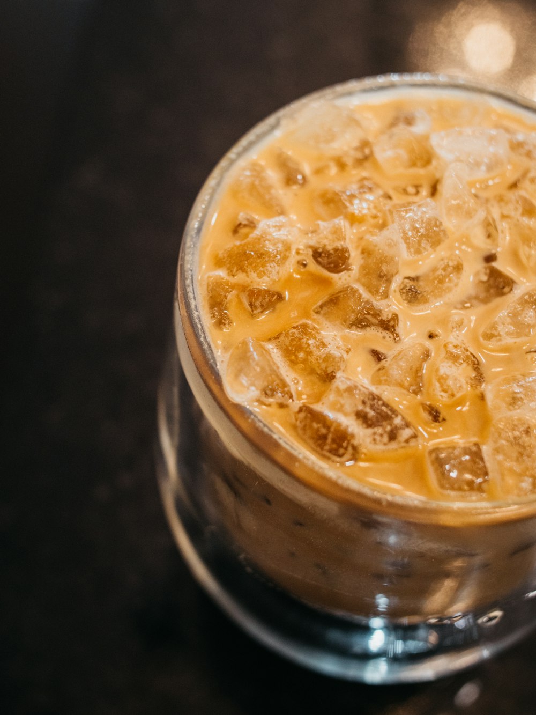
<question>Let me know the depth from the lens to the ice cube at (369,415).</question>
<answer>0.20 m.</answer>
